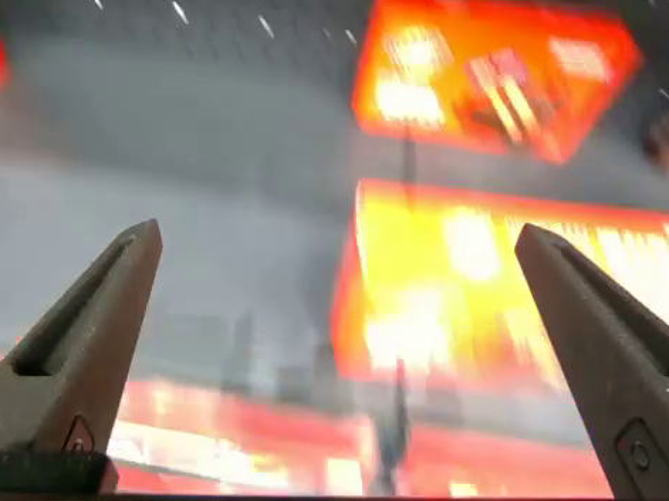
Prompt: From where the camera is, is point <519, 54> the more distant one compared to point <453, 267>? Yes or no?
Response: yes

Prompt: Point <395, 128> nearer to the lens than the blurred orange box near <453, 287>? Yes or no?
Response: no

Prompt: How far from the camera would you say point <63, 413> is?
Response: 7.0 centimeters

